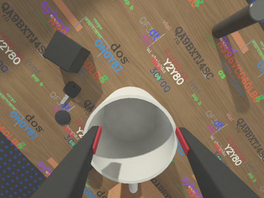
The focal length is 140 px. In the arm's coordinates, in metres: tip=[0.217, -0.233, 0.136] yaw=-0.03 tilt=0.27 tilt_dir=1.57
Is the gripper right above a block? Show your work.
Block: at (66, 53)
Going straight down, the gripper lands at: (135, 107)
Offset right in the picture: about -0.088 m
Offset up in the picture: about 0.074 m
Picture right, in the arm's axes = (cos(yaw), sin(yaw)) = (cos(-0.03), sin(-0.03)) = (1.000, -0.030)
Picture up, in the arm's axes = (-sin(yaw), cos(yaw)) = (0.030, 1.000)
Move = offset right * picture right + offset up * picture up = -0.088 * (1.000, -0.030) + 0.074 * (0.030, 1.000) = (-0.086, 0.077) m
New position = tip + move = (0.217, -0.233) + (-0.086, 0.077) = (0.131, -0.156) m
Length of the move = sqrt((-0.086)^2 + 0.077^2) = 0.115 m
Lined up (within 0.02 m)? 0.115 >= 0.02, so no
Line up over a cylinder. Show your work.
Cylinder: at (240, 19)
Going straight down, the gripper lands at: (135, 107)
Offset right in the picture: about 0.110 m
Offset up in the picture: about 0.112 m
Picture right, in the arm's axes = (cos(yaw), sin(yaw)) = (cos(-0.03), sin(-0.03)) = (1.000, -0.030)
Picture up, in the arm's axes = (-sin(yaw), cos(yaw)) = (0.030, 1.000)
Move = offset right * picture right + offset up * picture up = 0.110 * (1.000, -0.030) + 0.112 * (0.030, 1.000) = (0.113, 0.109) m
New position = tip + move = (0.217, -0.233) + (0.113, 0.109) = (0.330, -0.124) m
Length of the move = sqrt(0.113^2 + 0.109^2) = 0.157 m
Already lined up (within 0.02 m)? 0.157 >= 0.02, so no
